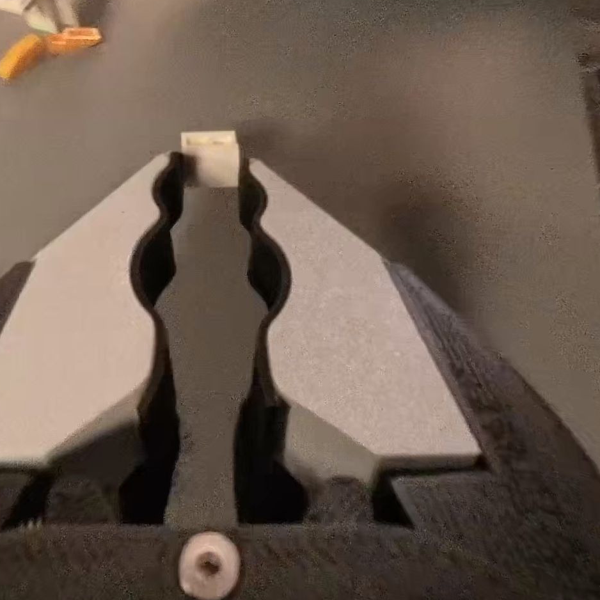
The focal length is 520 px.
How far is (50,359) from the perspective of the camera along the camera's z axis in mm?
73

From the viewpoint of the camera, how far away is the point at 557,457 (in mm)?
74

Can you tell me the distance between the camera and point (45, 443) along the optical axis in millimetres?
64

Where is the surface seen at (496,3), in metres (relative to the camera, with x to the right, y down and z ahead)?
(0.098, -0.155, 0.263)

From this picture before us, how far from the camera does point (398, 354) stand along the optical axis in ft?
0.274

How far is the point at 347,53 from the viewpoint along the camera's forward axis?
9.42 inches

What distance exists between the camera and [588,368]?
19.2 centimetres

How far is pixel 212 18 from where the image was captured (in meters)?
0.240

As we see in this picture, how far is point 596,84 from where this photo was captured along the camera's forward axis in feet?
3.981

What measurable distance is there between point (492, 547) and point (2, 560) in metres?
0.051

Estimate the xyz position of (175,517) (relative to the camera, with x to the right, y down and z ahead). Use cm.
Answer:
(-3.8, 6.1, 15.8)

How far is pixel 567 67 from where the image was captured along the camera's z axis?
0.248m

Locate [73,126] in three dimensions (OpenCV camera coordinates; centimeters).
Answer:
(-10.1, -7.8, 20.5)
